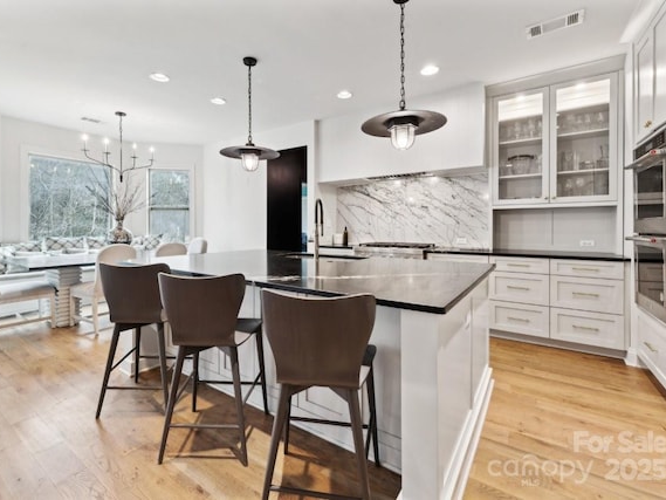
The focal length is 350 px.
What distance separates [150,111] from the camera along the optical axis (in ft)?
14.9

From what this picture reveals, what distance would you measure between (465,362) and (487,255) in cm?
212

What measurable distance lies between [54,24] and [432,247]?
4080mm

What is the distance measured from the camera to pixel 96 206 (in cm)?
574

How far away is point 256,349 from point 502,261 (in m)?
2.63

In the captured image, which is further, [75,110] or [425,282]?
[75,110]

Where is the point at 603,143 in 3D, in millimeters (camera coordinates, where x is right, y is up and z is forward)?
(2630, 1038, 3481)

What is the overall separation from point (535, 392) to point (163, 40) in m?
3.89

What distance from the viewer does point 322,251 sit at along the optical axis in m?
4.80

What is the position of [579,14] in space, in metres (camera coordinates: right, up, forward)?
(1.77, 1.69, 2.56)

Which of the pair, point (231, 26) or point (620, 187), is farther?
point (620, 187)

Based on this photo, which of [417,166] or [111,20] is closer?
[111,20]

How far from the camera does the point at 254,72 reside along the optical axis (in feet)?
11.1

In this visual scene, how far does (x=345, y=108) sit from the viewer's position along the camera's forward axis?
4.49 meters

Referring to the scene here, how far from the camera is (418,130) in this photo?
2229mm

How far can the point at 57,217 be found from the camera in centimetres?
529

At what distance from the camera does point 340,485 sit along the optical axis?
1.54m

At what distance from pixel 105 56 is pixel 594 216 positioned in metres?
4.93

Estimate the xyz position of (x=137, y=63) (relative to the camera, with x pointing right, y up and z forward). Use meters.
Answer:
(-1.83, 1.74, 3.16)

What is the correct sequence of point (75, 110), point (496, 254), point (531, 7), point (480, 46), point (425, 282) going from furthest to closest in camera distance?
point (75, 110), point (496, 254), point (480, 46), point (531, 7), point (425, 282)

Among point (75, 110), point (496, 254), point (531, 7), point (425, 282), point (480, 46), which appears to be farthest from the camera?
point (75, 110)

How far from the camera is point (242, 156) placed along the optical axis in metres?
2.95

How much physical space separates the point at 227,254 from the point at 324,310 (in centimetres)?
206
